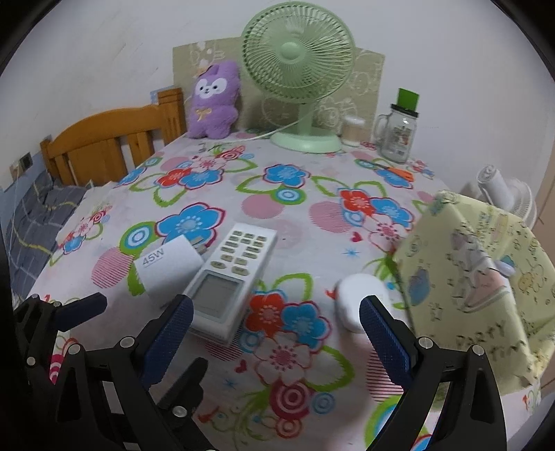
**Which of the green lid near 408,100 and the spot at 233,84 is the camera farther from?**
the spot at 233,84

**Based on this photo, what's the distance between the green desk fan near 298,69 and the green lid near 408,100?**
about 265 mm

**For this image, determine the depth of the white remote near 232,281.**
about 154 mm

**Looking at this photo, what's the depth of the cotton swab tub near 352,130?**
about 464 mm

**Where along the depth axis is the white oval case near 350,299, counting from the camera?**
about 154 mm

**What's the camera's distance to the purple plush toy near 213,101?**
about 423 mm

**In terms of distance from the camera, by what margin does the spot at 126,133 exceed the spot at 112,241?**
about 323 mm

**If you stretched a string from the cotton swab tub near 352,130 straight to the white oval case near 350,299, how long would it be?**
about 464 mm

